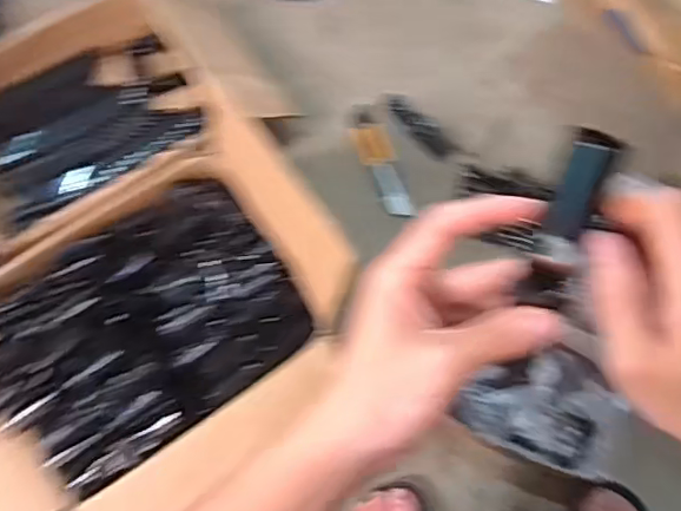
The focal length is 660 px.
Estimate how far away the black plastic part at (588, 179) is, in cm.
31.5
